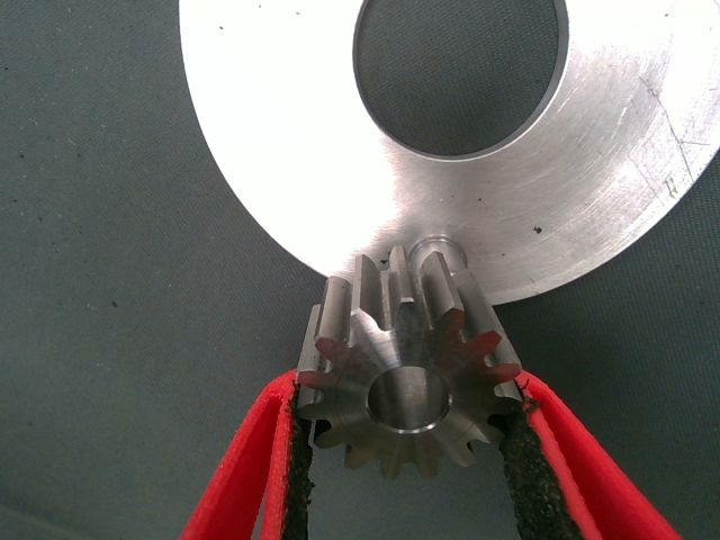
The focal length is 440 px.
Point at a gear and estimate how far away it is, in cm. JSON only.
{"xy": [408, 366], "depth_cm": 7.7}
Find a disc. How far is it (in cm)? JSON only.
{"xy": [538, 207], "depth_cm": 11.9}
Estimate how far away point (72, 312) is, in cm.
15.3
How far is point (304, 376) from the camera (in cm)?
7.9
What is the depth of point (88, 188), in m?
0.14
